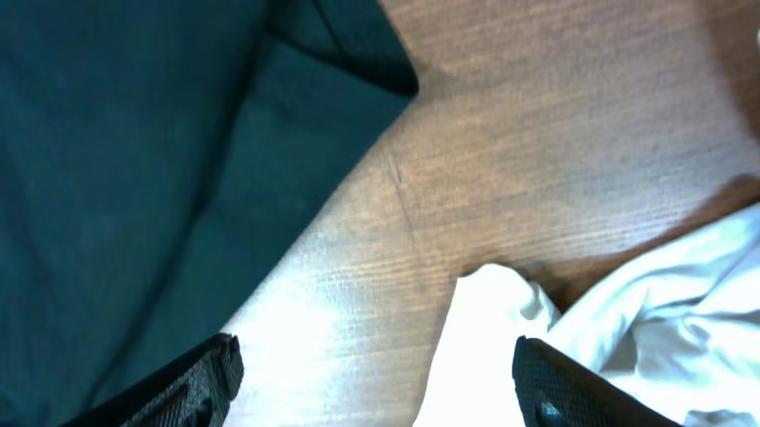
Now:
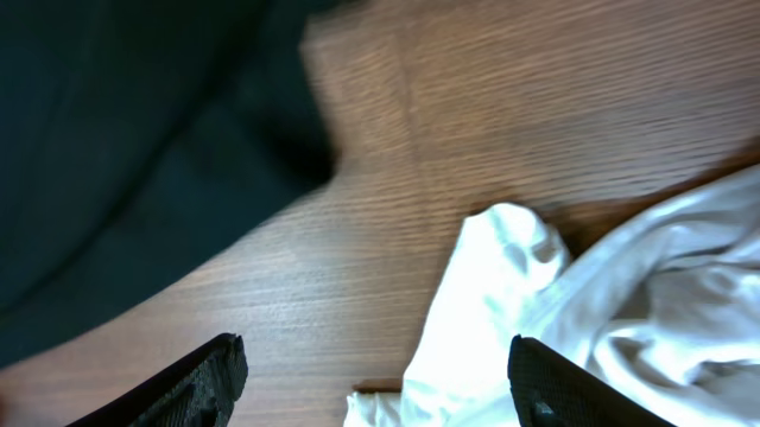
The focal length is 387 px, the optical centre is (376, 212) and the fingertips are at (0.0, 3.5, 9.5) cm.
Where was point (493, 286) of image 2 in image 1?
[489, 342]
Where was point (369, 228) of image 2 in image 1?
[371, 291]
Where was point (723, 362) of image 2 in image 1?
[708, 411]
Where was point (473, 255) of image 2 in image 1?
[467, 313]
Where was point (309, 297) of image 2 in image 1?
[318, 357]
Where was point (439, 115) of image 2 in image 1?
[427, 190]
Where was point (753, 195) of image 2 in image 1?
[717, 249]
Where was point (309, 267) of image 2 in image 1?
[316, 329]
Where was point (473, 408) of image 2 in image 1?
out of view
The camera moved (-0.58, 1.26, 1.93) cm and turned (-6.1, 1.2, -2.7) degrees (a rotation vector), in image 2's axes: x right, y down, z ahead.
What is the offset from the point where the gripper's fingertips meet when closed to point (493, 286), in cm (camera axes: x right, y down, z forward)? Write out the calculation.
Same point in image 1: (489, 342)
Lens distortion: small
Corrected for the turn = (489, 342) rotated by (6.1, -1.2, 2.7) degrees = (472, 302)
Disparity in x = 472 − 493 = -21 px
Pixels from centre = 472 − 376 = 96 px
Depth = (focal length × move right − pixels from centre × move ahead) ÷ disparity = (387 × (-0.58) − 96 × 1.93) ÷ (-21) = (-224.46 − 185.28) ÷ (-21) = -409.74 ÷ (-21) = 19.5 cm
Right of the camera = (x − centre x) × depth ÷ focal length = (493 − 376) × 19.5 ÷ 387 = 5.9 cm
Down from the camera = (y − centre y) × depth ÷ focal length = (286 − 212) × 19.5 ÷ 387 = 3.7 cm
From the fingertips = (right, down, depth) − fingertips = (5.9, 3.7, 19.5) − (0.0, 3.5, 9.5) = (5.9, 0.2, 10.0) cm
Is that point where the fingertips would close? no
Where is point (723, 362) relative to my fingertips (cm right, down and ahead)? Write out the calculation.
Same point in image 1: (708, 411)
Lens distortion: small
Corrected for the turn = (708, 411) rotated by (6.1, -1.2, 2.7) degrees = (671, 373)
Disparity in x = 671 − 723 = -52 px
Pixels from centre = 671 − 376 = 295 px
Depth = (focal length × move right − pixels from centre × move ahead) ÷ disparity = (387 × (-0.58) − 295 × 1.93) ÷ (-52) = (-224.46 − 569.35) ÷ (-52) = -793.81 ÷ (-52) = 15.3 cm
Right of the camera ≈ 13.9 cm
Down from the camera ≈ 6.0 cm
From the fingertips = (right, down, depth) − fingertips = (13.9, 6.0, 15.3) − (0.0, 3.5, 9.5) = (13.9, 2.5, 5.8) cm
Is that point where the fingertips would close? no
